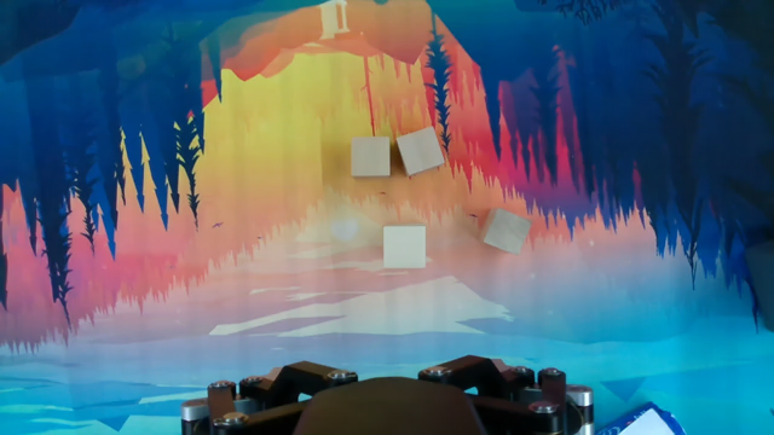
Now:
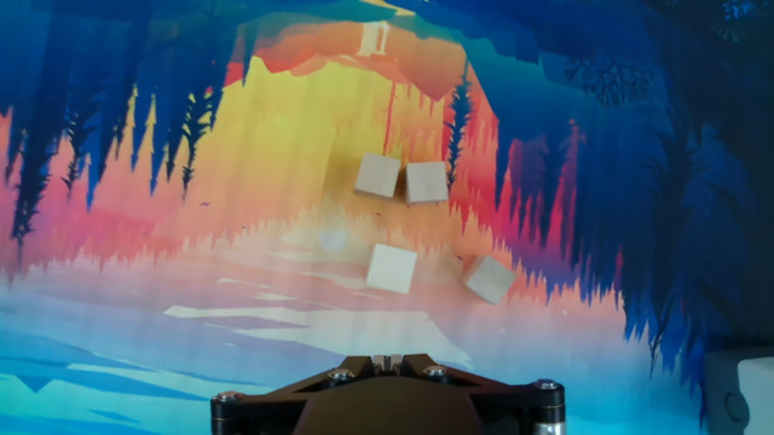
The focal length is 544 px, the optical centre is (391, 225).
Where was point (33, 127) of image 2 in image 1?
[41, 193]
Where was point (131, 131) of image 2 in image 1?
[130, 173]
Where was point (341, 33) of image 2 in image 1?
[300, 21]
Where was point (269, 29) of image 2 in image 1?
[230, 38]
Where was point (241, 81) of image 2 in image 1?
[217, 97]
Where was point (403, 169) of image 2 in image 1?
[394, 144]
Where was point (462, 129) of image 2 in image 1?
[445, 86]
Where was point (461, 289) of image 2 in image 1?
[482, 245]
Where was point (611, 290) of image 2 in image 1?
[634, 209]
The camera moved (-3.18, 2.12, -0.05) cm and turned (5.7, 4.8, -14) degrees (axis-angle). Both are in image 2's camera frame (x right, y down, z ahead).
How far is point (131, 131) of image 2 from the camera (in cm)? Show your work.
Match in image 1: (130, 173)
Lens distortion: small
Corrected for the turn = (130, 173) rotated by (-5.7, -4.8, 14) degrees = (90, 156)
Parallax in x = 90 − 131 = -41 px
Pixels from centre = 90 − 391 = -301 px
Depth = (focal length × move right − pixels from centre × move ahead) ÷ parallax = (544 × (-3.18) − (-301) × (-0.05)) ÷ (-41) = (-1729.92 − 15.05) ÷ (-41) = -1744.97 ÷ (-41) = 42.6 cm
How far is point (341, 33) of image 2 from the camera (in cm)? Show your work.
Match in image 1: (300, 21)
Lens distortion: small
Corrected for the turn = (300, 21) rotated by (-5.7, -4.8, 14) degrees = (302, 57)
Parallax in x = 302 − 341 = -39 px
Pixels from centre = 302 − 391 = -89 px
Depth = (focal length × move right − pixels from centre × move ahead) ÷ parallax = (544 × (-3.18) − (-89) × (-0.05)) ÷ (-39) = (-1729.92 − 4.45) ÷ (-39) = -1734.37 ÷ (-39) = 44.5 cm
